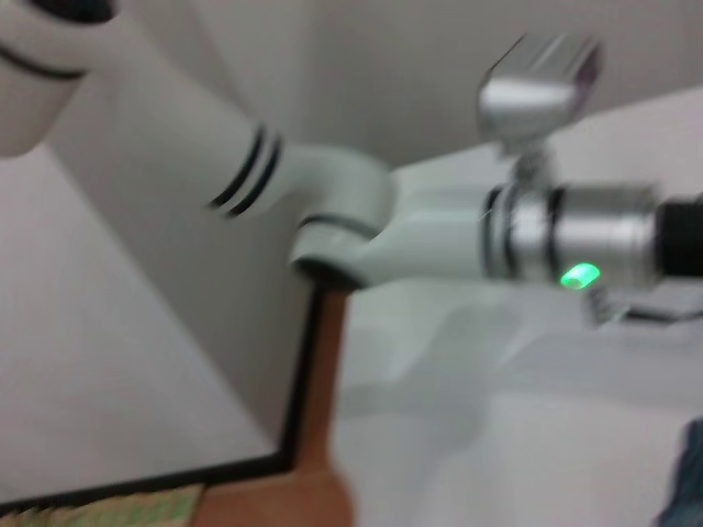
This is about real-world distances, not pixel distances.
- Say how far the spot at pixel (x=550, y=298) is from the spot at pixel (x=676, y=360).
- 101 millimeters
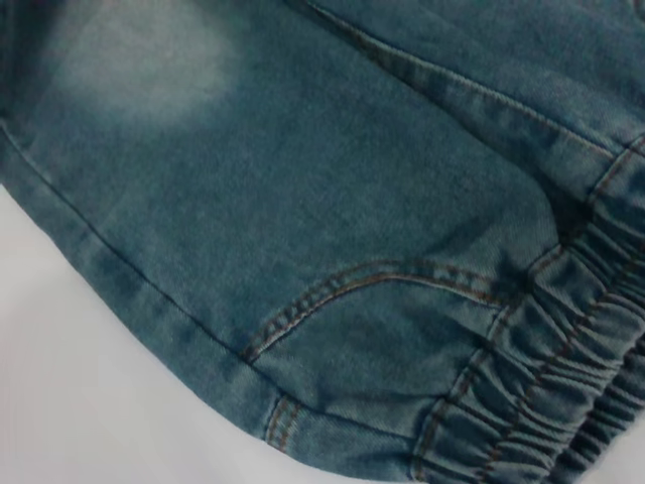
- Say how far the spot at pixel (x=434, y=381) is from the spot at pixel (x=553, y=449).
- 46 millimeters
